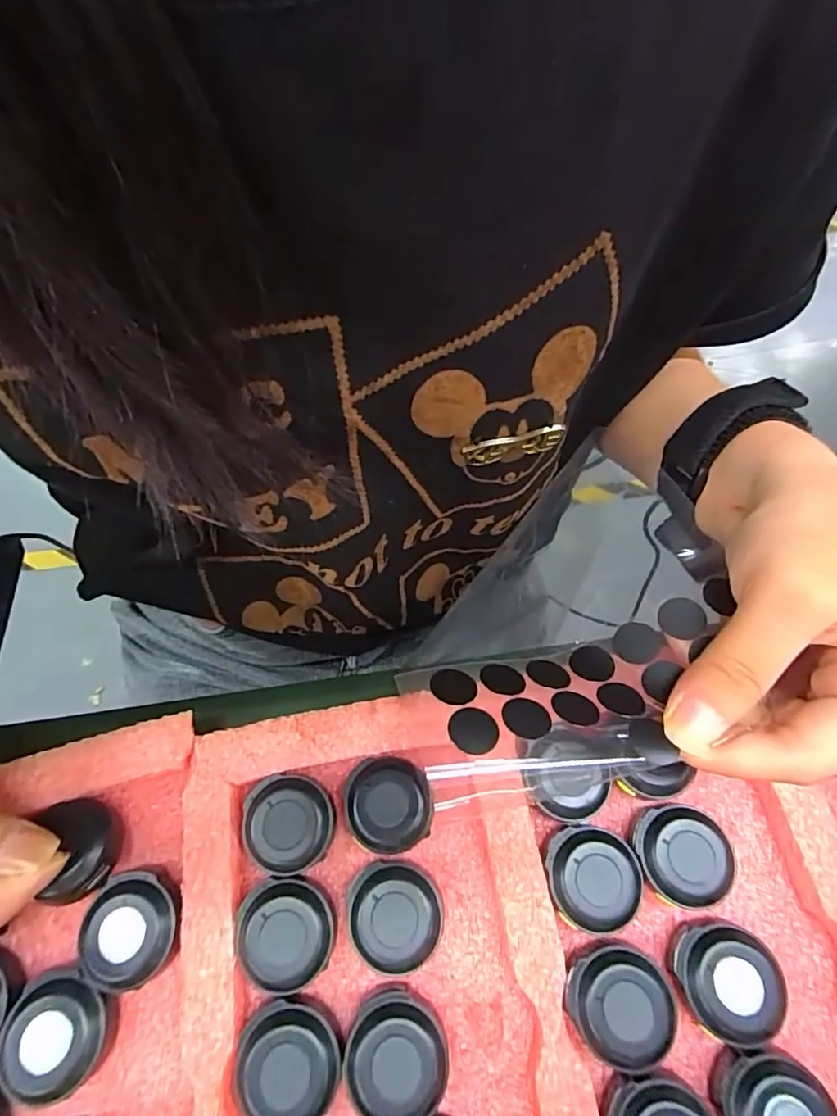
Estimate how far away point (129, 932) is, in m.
0.159
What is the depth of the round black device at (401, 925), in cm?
16.8
